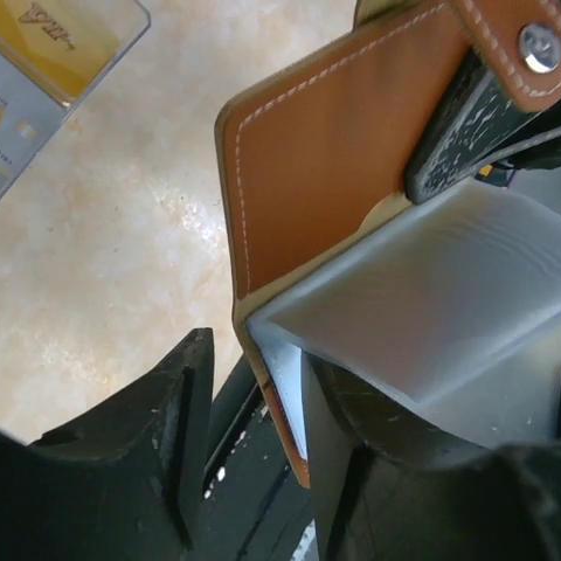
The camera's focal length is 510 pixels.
- How far does the hand need to go straight ahead to be even with the gold card?
- Close to 23.3 cm.
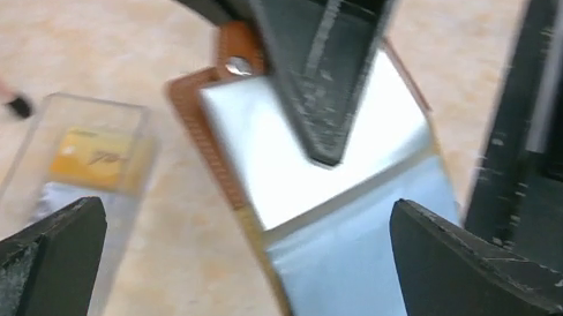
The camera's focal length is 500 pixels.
- How far does the hand need to go straight ahead to be even with the brown cover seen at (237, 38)?
- Close to 9.5 cm.
